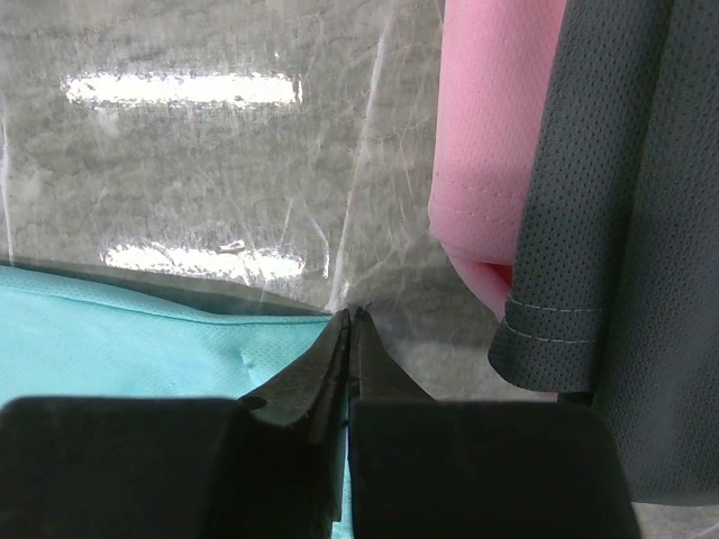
How far is the pink cloth shirt at (494, 135) from me, looking through this camera? Report lengths in m. Roughly is fine. Use a full sentence. The pink cloth shirt at (494, 135) has a depth from the camera of 0.10 m.
How far is the spot at pixel (129, 372) from me, looking through this camera? Report lengths in m. Roughly is fine. Use a full sentence. The spot at pixel (129, 372) has a depth from the camera of 0.17 m.
How far is the spot at pixel (307, 511) from me, looking through this camera? Report lengths in m. Roughly is fine. Use a full sentence. The spot at pixel (307, 511) has a depth from the camera of 0.06 m.
How far is the spot at pixel (92, 290) from me, looking through this camera? Report lengths in m. Roughly is fine. Use a full sentence. The spot at pixel (92, 290) has a depth from the camera of 0.16 m.
How far is the spot at pixel (134, 161) from me, looking through this camera? Report lengths in m. Roughly is fine. Use a full sentence. The spot at pixel (134, 161) has a depth from the camera of 0.14 m.
How far is the spot at pixel (372, 120) from me, looking through this camera? Report lengths in m. Roughly is fine. Use a full sentence. The spot at pixel (372, 120) has a depth from the camera of 0.13 m.
From where the camera stands, is the spot at pixel (597, 179) or the spot at pixel (327, 353) closer? Use a full sentence. From the camera's viewpoint, the closer of the spot at pixel (597, 179) and the spot at pixel (327, 353) is the spot at pixel (597, 179).
